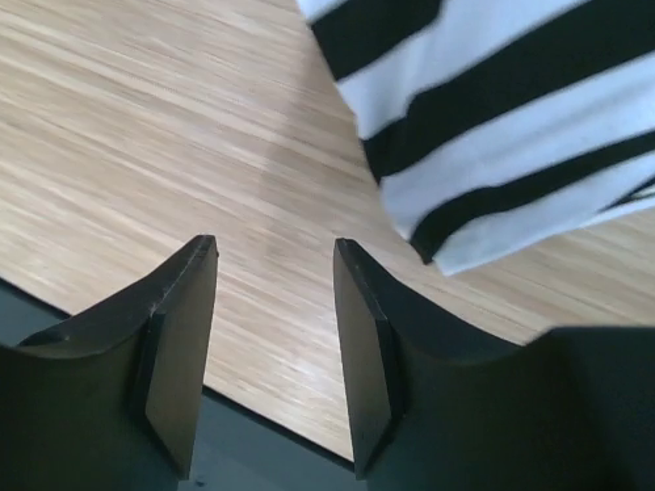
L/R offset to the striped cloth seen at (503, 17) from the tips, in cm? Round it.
right: 6 centimeters
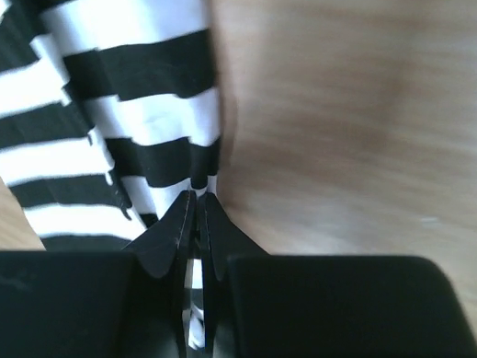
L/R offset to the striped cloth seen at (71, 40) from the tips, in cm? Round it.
left: 5 centimeters
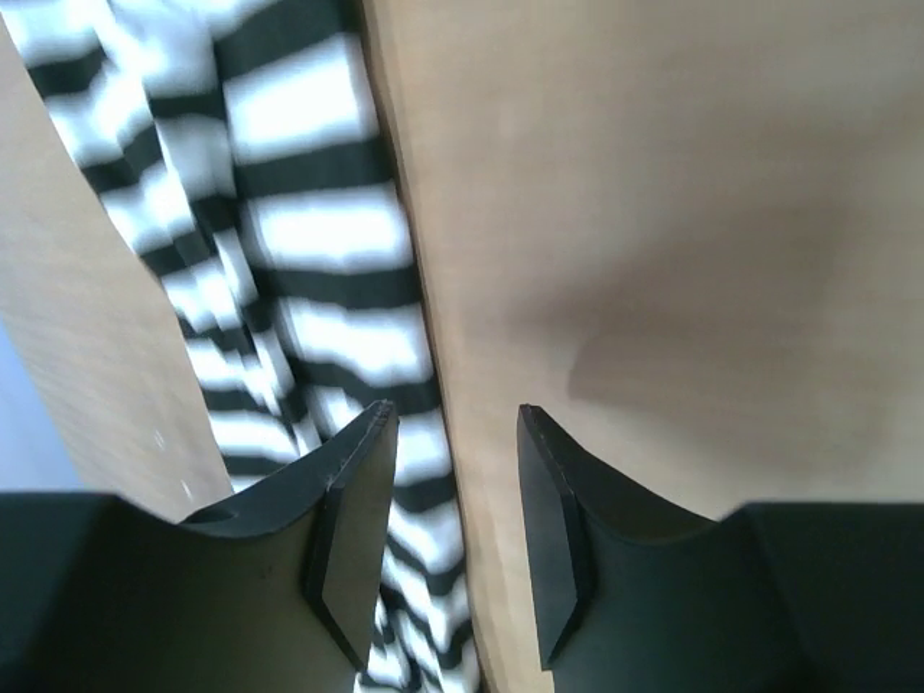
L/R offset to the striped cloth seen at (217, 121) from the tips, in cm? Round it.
left: 8 centimeters
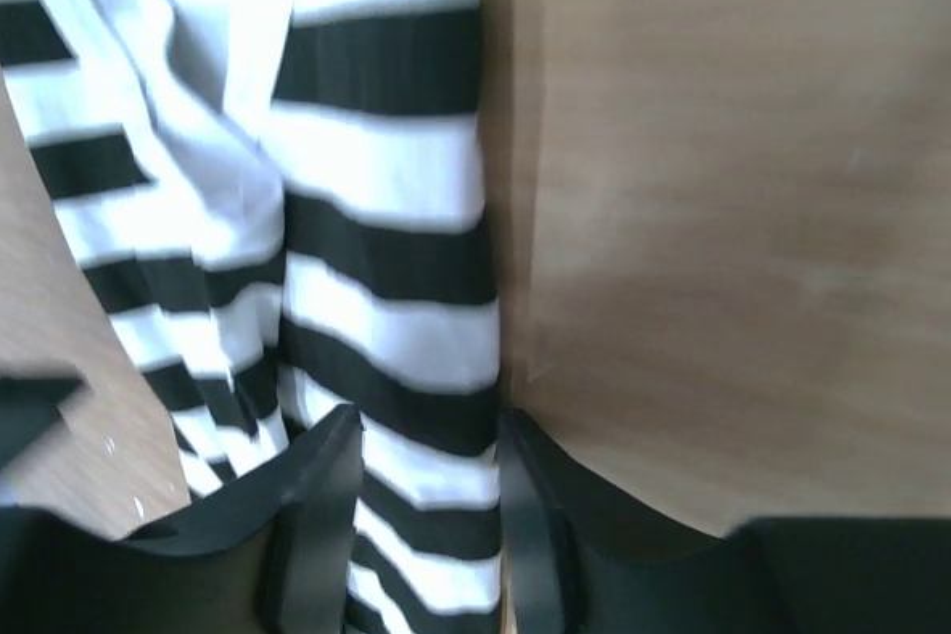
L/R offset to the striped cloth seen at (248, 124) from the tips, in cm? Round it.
left: 5 centimeters
